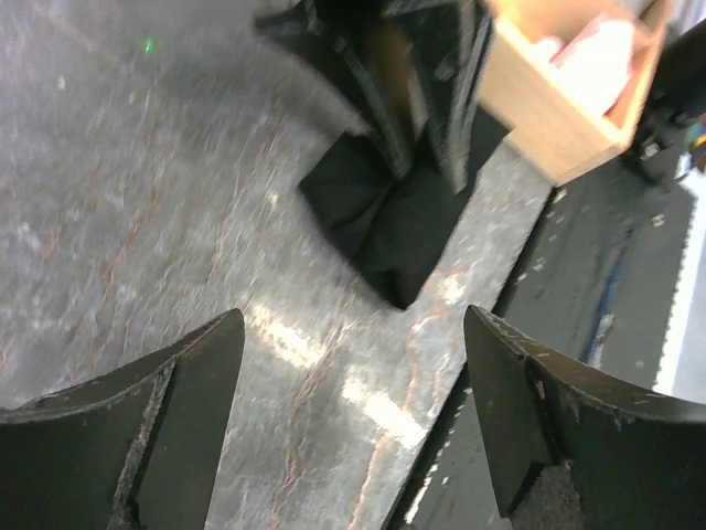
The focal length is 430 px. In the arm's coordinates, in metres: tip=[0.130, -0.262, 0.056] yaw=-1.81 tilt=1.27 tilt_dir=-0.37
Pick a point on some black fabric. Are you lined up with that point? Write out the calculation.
Black fabric: at (391, 226)
Where the gripper would land, going straight down: (315, 343)
Offset right in the image ≈ 0.027 m
Offset up in the image ≈ 0.051 m
Image right, in the arm's axes = (cos(yaw), sin(yaw)) = (cos(-1.81), sin(-1.81)) = (-0.237, -0.972)
Image up, in the arm's axes = (-sin(yaw), cos(yaw)) = (0.972, -0.237)
Move = offset right · image right + offset up · image up = 0.027 · (-0.237, -0.972) + 0.051 · (0.972, -0.237) = (0.043, -0.038) m
New position = tip + move = (0.130, -0.262) + (0.043, -0.038) = (0.173, -0.300) m
Length of the move = √(0.043² + (-0.038)²) = 0.057 m
Lined up (within 0.02 m)? 0.057 ≥ 0.02, so no
